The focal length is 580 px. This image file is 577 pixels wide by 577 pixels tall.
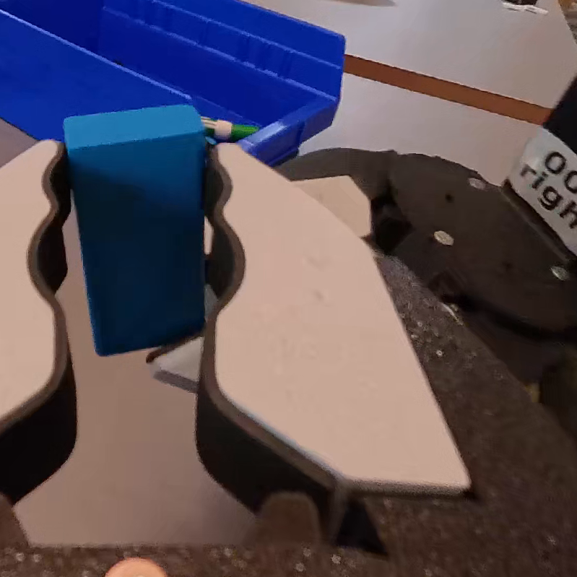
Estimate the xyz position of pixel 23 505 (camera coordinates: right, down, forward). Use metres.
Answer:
(-0.111, 0.089, 0.238)

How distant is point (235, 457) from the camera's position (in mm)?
77

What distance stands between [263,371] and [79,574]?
3.3 centimetres

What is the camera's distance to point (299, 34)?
495 mm

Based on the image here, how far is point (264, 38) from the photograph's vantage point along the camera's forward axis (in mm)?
510

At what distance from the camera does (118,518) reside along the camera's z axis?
0.816ft

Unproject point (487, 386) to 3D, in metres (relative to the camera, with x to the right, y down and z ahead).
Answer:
(0.023, 0.011, 0.083)

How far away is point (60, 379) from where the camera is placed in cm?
7.0

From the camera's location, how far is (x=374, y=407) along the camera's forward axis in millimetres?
77

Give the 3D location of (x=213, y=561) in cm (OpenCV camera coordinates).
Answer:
(-0.8, 2.4, 5.6)

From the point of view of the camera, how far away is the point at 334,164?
0.697ft

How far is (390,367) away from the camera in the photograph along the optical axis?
8.2 centimetres

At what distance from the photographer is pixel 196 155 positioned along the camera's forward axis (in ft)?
0.396
